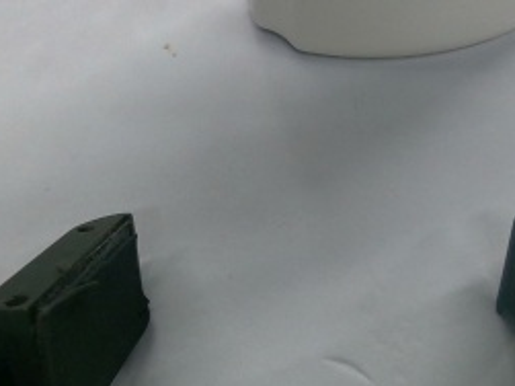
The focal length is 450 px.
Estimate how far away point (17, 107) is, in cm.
12.5
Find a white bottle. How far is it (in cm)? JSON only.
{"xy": [339, 27], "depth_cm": 12.8}
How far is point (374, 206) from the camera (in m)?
0.113
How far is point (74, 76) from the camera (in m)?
0.130
